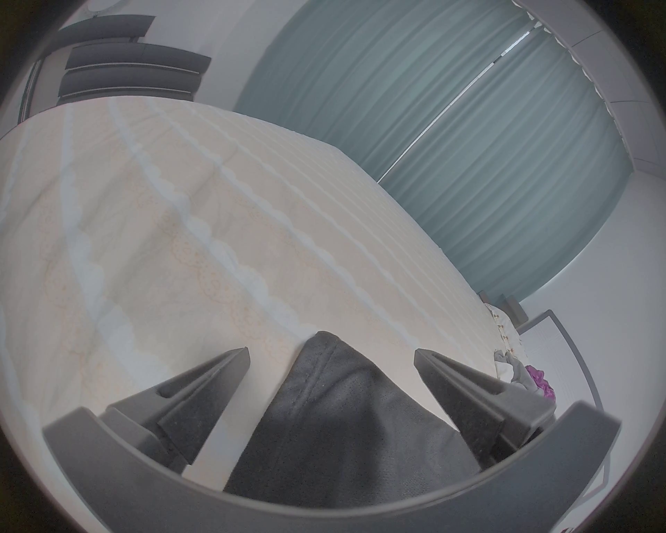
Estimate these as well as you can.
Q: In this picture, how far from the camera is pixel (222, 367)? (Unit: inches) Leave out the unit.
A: 2.4
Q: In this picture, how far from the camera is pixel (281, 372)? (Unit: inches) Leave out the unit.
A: 3.5
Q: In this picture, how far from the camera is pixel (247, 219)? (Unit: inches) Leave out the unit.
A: 5.8
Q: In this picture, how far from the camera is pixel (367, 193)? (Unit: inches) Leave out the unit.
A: 22.0
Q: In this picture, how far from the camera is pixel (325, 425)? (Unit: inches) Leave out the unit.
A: 2.9
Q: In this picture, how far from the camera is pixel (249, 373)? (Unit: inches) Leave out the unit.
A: 3.1
